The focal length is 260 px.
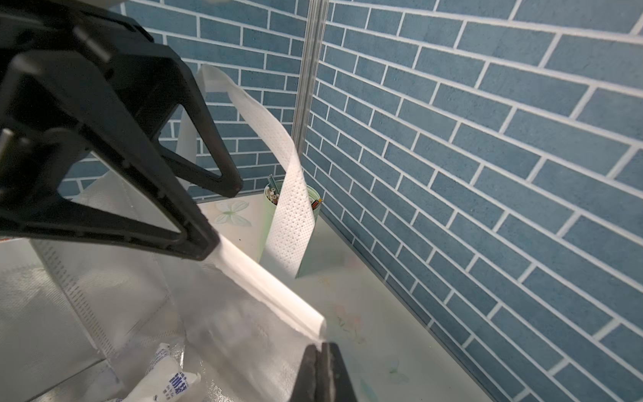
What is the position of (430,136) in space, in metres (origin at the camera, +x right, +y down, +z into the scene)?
(0.199, -0.110, 0.480)

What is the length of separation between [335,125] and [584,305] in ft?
1.837

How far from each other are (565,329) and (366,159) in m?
0.430

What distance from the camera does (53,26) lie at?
3.65 inches

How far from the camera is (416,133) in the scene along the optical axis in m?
0.501

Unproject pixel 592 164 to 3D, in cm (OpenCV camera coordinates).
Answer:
(32.5, -4.1, 31.8)

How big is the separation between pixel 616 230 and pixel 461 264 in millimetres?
197

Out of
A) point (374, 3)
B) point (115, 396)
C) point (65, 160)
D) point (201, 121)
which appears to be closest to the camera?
point (65, 160)

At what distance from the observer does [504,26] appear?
0.371 metres

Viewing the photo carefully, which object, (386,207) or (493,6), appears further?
(386,207)

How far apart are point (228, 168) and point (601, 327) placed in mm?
473

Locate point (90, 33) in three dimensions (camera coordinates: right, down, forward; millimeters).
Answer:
(-89, -60, 98)

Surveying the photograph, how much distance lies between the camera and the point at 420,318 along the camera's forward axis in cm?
54.6

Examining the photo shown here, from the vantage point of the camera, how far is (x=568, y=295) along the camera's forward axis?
350mm

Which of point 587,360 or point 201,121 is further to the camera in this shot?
point 587,360

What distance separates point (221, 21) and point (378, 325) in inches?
26.58

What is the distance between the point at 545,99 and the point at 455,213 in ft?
0.633

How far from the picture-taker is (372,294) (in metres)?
0.550

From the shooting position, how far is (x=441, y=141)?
0.463 m

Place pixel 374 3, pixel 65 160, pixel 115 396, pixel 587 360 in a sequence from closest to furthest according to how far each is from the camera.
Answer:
pixel 65 160, pixel 115 396, pixel 587 360, pixel 374 3

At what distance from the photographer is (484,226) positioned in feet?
1.393

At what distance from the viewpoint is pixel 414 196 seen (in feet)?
1.716

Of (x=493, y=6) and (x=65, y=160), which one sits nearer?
(x=65, y=160)
